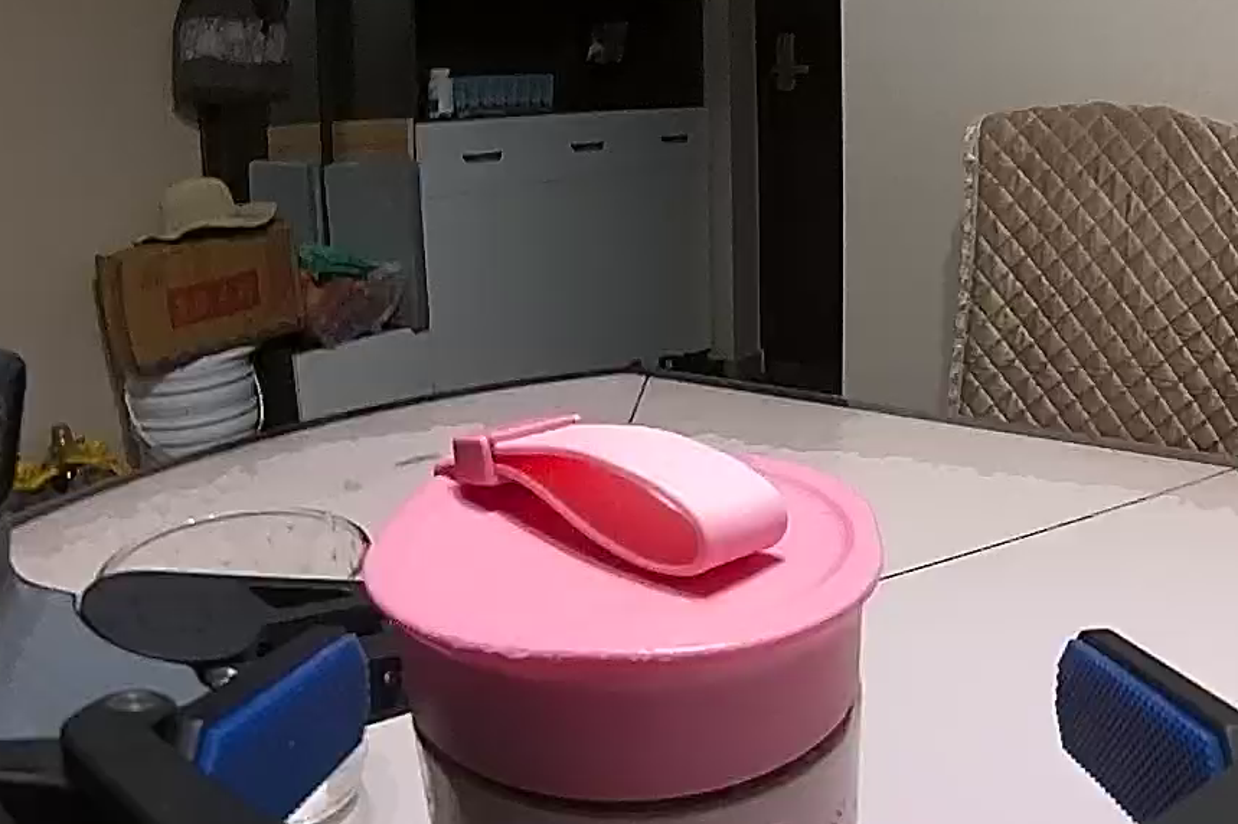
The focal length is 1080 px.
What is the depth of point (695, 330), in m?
3.27
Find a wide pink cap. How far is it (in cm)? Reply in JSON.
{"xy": [557, 666], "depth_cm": 15.3}
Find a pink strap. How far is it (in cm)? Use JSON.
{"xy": [669, 504], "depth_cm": 18.0}
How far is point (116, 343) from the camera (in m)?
2.02
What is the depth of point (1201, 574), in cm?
46.2
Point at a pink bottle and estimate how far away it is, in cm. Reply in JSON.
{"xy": [629, 614], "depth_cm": 16.3}
